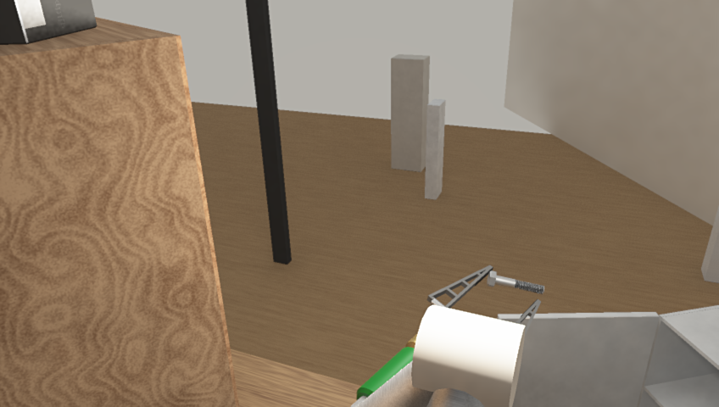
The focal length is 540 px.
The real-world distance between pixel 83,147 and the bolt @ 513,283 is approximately 0.466 meters.
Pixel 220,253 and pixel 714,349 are 2.381 meters apart.
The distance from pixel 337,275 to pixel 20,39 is 2.454 meters.
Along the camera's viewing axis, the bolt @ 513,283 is 0.585 meters out.
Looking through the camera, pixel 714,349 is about 0.897 meters away.
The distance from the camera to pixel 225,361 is 0.318 meters.
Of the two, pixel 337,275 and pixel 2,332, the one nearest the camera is pixel 2,332.
